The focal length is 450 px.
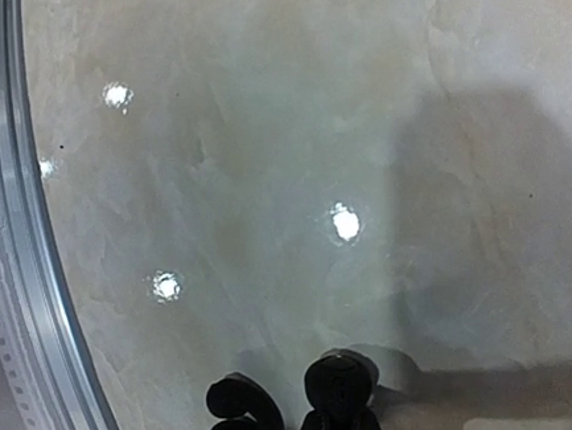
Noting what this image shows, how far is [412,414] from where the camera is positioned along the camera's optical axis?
0.322 ft

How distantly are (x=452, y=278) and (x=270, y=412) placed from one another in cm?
6.6

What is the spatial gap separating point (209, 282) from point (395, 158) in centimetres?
6.6

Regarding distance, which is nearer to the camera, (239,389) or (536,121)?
(536,121)

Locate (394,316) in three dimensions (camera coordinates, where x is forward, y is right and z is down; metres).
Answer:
(0.098, 0.024, 0.023)

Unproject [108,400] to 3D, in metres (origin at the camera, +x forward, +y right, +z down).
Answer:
(0.178, -0.079, 0.081)

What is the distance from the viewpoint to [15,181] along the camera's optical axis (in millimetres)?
208

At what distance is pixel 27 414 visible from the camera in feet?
0.817

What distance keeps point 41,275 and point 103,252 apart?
66 mm

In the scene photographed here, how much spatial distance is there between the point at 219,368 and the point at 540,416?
9.1cm

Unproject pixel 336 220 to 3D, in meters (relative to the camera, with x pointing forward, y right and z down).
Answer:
(0.104, 0.012, 0.001)

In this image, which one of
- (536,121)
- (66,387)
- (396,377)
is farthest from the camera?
(66,387)

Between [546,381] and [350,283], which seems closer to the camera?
[546,381]

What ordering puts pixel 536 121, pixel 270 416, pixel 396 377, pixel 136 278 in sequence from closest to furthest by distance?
1. pixel 536 121
2. pixel 396 377
3. pixel 270 416
4. pixel 136 278

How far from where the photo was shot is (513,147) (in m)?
0.080

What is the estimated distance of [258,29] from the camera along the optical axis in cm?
11.1

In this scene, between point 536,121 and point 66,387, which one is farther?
point 66,387

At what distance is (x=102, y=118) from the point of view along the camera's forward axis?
0.154 m

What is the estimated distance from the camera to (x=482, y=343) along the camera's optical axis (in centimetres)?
8.7

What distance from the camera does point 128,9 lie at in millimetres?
141

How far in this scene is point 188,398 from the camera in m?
0.144

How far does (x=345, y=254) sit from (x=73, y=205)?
0.122 m
